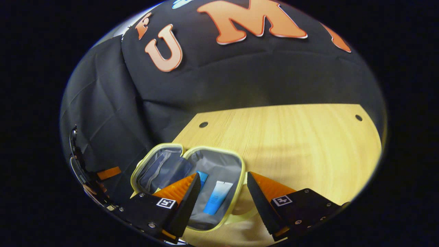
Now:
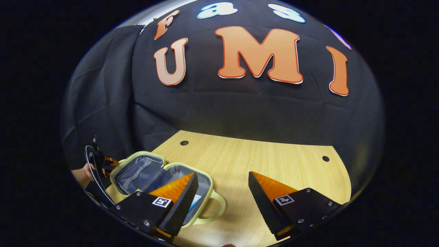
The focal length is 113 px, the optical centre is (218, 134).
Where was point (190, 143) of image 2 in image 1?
[210, 123]
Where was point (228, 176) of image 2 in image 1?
[261, 150]
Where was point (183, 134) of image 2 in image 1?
[201, 116]
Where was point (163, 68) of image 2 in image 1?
[158, 58]
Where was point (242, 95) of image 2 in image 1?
[252, 57]
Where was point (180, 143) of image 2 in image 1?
[199, 126]
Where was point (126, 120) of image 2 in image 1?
[137, 119]
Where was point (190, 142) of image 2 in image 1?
[210, 122]
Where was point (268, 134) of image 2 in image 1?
[293, 96]
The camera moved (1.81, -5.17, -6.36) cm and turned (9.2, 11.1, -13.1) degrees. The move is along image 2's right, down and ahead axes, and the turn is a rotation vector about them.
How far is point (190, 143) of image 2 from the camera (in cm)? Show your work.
Same point in image 1: (210, 123)
Lens distortion: small
Without the rotation = (210, 123) rotated by (-9.2, -11.1, 13.1) degrees = (188, 137)
Shift in y = 137 - 143 = -6 px, too small to triangulate
Depth by eye ≈ 63.9 cm
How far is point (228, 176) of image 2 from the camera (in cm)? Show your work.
Same point in image 1: (261, 150)
Lens distortion: too large to triangulate
Depth by eye ≈ 42.2 cm
